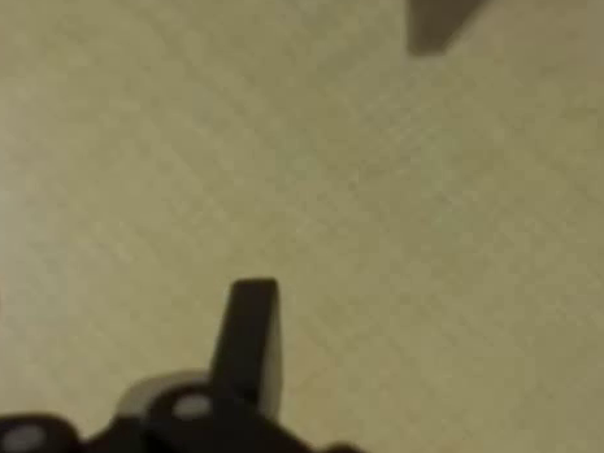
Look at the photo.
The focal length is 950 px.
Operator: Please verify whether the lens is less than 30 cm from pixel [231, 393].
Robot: yep
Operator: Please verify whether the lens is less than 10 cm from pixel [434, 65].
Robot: nope
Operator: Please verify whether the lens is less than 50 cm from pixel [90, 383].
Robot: yep
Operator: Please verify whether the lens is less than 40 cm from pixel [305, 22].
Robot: yep
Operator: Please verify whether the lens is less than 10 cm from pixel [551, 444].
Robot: nope
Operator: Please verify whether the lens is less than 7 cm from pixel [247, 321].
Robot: nope
